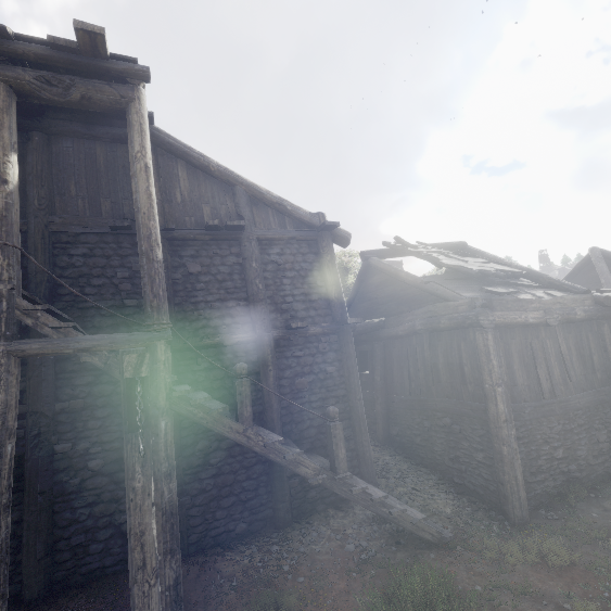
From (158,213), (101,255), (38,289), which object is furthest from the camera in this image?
(158,213)

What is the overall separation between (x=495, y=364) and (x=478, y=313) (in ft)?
4.57

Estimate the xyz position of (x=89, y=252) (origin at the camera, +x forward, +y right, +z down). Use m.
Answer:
(8.07, -5.15, -1.27)

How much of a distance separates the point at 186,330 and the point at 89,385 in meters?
2.38

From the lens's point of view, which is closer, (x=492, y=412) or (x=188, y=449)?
(x=188, y=449)

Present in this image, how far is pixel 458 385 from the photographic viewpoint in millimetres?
10113

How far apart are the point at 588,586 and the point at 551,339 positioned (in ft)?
19.9

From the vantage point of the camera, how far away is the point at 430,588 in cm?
585

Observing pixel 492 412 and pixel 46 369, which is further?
pixel 492 412

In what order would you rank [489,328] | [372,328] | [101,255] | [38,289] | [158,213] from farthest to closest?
[372,328], [489,328], [158,213], [101,255], [38,289]

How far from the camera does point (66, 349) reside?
18.6 feet

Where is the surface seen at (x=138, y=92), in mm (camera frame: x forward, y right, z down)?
(6984, -3450, -4381)

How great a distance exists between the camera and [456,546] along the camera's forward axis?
7.68 m

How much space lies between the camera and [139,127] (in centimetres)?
685

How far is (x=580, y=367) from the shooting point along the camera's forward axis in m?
10.6

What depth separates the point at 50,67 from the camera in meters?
6.89

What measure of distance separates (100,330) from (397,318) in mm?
9564

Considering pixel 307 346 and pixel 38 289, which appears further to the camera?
pixel 307 346

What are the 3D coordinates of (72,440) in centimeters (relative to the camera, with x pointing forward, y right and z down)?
(726, -498, 286)

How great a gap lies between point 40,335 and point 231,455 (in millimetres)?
5041

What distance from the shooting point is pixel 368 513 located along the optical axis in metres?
8.97

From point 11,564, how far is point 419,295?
12114 millimetres

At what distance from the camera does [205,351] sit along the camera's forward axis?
8.67 meters
